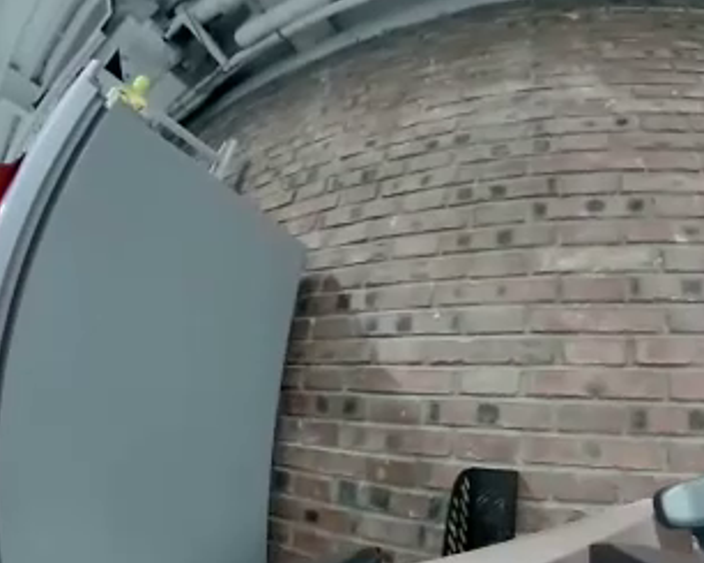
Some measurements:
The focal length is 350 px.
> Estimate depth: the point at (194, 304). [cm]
Roughly 61.1 centimeters.
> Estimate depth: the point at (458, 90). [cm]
Roughly 92.8 centimeters.
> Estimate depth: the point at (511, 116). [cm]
Roughly 78.9 centimeters.
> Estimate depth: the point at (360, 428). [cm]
Roughly 66.3 centimeters.
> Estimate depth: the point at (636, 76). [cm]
Roughly 65.6 centimeters.
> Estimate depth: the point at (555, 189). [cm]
Roughly 63.9 centimeters.
